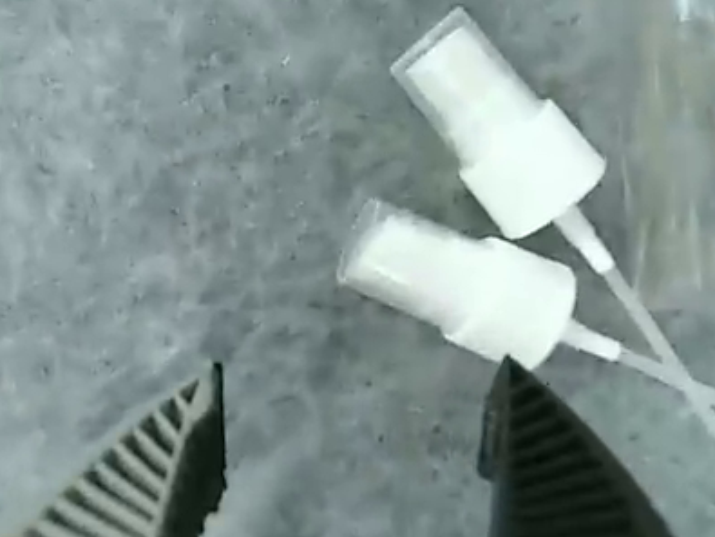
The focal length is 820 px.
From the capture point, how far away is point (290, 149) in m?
0.153

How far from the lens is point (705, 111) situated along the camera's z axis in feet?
0.535

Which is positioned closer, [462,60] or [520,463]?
[520,463]

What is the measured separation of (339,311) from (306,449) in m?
0.027

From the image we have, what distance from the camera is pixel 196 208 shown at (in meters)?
0.151

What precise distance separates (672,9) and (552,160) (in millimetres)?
40

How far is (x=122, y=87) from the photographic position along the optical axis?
149 millimetres

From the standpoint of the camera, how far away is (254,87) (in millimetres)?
152

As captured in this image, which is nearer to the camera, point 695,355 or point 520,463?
point 520,463

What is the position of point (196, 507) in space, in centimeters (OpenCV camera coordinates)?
(-2.2, 3.2, 10.8)

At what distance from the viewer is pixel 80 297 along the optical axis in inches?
5.87

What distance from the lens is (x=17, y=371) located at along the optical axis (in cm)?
14.8

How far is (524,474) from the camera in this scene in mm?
106

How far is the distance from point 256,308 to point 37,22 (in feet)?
0.212

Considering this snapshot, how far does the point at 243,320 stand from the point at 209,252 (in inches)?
0.57

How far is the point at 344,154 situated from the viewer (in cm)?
15.4

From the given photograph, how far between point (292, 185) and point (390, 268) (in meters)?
0.024

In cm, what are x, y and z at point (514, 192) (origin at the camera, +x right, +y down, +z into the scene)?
(2.9, -1.4, 15.1)

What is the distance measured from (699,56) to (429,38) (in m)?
0.052

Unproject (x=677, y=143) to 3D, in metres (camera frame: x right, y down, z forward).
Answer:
(0.062, -0.024, 0.163)
